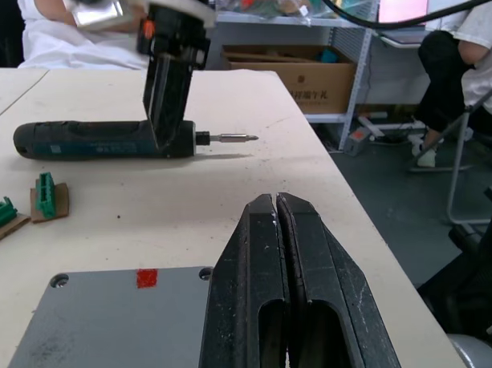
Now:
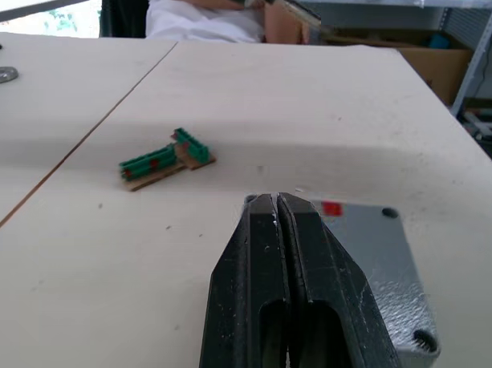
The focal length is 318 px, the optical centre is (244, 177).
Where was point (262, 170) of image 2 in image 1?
[120, 219]
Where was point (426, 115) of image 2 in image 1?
[295, 138]
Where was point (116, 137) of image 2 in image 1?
out of view
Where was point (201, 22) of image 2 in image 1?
[84, 46]
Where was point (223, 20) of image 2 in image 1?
[110, 43]
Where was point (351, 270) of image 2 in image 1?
on the gripper
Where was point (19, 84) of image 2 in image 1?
out of view
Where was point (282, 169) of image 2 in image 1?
[142, 215]
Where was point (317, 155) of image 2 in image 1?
[183, 193]
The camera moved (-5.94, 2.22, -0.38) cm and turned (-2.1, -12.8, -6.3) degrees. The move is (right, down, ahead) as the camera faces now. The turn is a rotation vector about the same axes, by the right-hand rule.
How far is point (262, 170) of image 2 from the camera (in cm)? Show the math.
Same point in image 1: (120, 219)
Lens distortion: small
With the camera's turn undone = (120, 219) rotated by (2.1, 12.8, 6.3) degrees = (194, 196)
Disparity in x = 194 - 262 = -68 px
Pixels from centre = 194 - 244 = -50 px
Depth = (focal length · move right - pixels from centre · move ahead) / disparity = (318 · (-5.94) - (-50) · (-0.38)) / (-68) = (-1888.92 - 19) / (-68) = -1907.92 / (-68) = 28.1 cm
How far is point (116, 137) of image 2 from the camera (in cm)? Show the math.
Same point in image 1: out of view, so can't triangulate
Depth ≈ 31.7 cm
